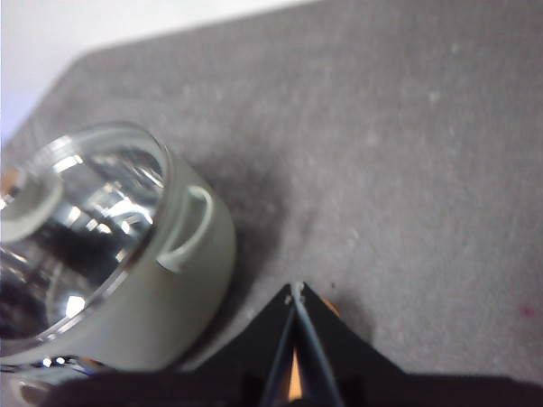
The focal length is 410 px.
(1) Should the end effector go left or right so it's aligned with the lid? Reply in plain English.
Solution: Confirmed: left.
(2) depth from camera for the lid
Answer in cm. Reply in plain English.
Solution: Around 43.4 cm.
